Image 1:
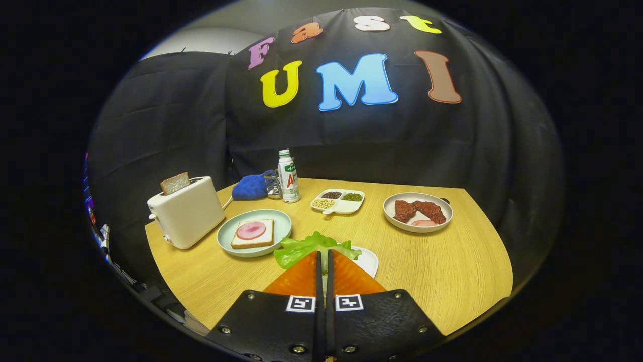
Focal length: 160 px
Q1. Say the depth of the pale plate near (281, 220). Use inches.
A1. 16.6

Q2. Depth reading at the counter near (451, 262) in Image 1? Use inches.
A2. 8.5

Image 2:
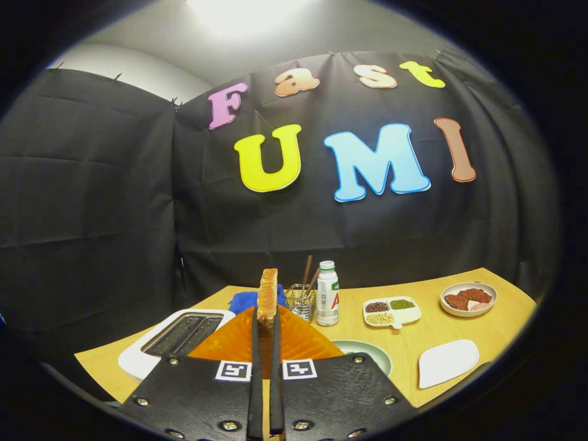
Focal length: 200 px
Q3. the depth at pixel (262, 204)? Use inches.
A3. 32.1

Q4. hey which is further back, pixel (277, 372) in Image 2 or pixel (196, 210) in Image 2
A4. pixel (196, 210) in Image 2

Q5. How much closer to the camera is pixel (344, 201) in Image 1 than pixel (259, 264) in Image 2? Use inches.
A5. 11.8

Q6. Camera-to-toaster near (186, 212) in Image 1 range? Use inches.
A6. 12.0

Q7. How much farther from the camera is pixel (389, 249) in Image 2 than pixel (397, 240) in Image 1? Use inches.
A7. 13.0

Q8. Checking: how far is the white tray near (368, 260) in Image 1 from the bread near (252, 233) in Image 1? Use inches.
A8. 10.3

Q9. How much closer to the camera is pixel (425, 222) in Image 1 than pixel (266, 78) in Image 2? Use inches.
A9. 18.1

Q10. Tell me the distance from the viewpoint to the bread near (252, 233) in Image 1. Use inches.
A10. 13.5

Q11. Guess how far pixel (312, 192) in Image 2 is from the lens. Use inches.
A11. 29.4

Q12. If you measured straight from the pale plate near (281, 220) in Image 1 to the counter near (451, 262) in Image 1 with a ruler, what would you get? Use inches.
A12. 16.6

